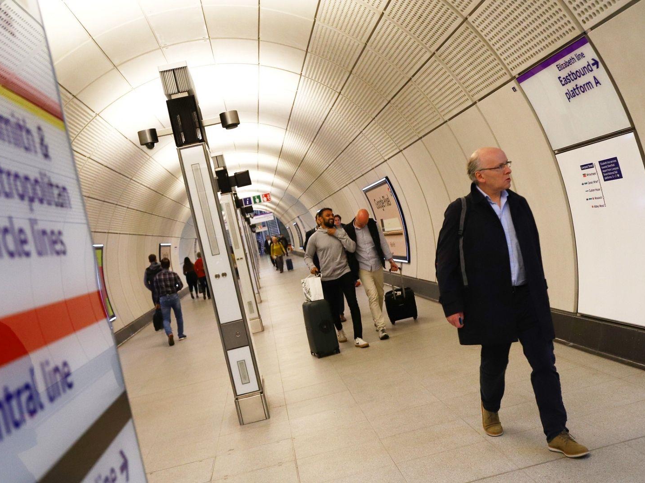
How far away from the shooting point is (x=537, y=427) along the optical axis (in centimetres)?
413

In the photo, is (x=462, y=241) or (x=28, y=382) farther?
(x=462, y=241)

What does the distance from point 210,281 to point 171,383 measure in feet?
10.3

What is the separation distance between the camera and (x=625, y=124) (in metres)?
4.85

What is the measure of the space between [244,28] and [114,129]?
405 centimetres

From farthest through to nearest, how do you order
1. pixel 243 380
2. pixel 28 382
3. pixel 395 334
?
pixel 395 334 > pixel 243 380 > pixel 28 382

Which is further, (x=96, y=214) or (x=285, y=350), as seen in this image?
(x=96, y=214)

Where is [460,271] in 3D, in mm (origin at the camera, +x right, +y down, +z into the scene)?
(971, 209, 3818)

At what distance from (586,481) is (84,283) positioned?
10.4 feet

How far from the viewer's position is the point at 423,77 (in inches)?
312

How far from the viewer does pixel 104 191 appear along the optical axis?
13769 mm

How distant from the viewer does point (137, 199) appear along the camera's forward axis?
17537 millimetres

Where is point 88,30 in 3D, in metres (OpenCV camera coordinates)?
(-3.18, -2.87, 7.49)

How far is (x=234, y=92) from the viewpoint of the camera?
40.7 ft

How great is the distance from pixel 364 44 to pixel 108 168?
7474 mm

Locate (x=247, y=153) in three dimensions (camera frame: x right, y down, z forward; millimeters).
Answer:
(-2914, -3426, 21349)

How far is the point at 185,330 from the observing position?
45.7 ft

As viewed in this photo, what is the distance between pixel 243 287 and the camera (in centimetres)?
997

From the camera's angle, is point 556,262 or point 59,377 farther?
point 556,262

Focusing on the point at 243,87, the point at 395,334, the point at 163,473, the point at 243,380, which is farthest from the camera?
the point at 243,87

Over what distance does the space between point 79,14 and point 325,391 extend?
5.61 m

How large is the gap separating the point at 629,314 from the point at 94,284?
212 inches

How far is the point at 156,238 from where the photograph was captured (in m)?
23.2
